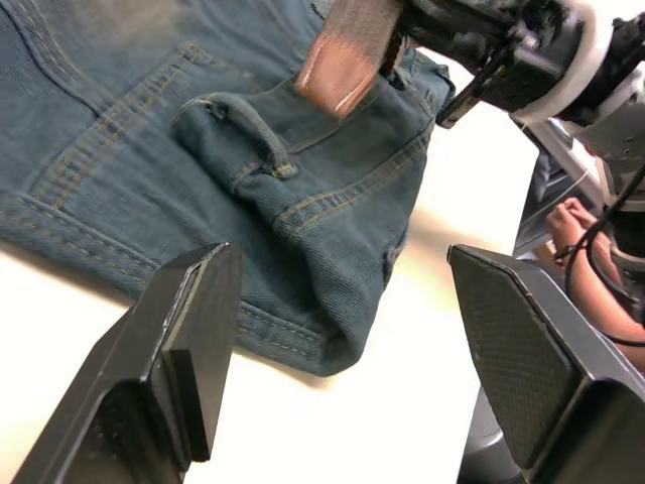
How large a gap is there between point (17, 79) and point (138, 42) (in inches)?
2.72

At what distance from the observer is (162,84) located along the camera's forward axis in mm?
194

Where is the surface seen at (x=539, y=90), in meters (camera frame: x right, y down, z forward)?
(0.112, -0.078, 0.199)

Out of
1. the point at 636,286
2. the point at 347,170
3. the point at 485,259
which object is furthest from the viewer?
the point at 636,286

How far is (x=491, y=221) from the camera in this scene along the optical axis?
34.4 cm

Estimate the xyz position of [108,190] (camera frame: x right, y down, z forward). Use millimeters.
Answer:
(-79, -20, 148)

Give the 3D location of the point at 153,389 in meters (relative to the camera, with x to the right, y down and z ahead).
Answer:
(-0.023, 0.020, 0.055)

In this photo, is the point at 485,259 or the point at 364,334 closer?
the point at 485,259

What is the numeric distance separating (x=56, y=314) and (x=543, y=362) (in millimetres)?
131

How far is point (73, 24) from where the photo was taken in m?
0.180

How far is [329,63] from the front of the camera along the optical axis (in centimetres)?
18.5

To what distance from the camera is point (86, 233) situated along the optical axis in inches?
5.31

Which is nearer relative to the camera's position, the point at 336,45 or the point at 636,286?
the point at 336,45

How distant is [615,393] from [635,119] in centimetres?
23.5

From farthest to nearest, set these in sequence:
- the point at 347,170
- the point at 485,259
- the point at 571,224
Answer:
1. the point at 571,224
2. the point at 347,170
3. the point at 485,259

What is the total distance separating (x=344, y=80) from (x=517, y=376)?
155 mm

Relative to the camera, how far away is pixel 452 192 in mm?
329

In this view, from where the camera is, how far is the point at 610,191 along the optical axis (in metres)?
0.273

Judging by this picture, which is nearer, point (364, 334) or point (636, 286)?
point (364, 334)

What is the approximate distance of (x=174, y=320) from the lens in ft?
0.205

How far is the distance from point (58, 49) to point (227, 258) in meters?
0.149

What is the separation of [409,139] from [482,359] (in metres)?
0.228

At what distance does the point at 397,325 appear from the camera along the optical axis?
204mm
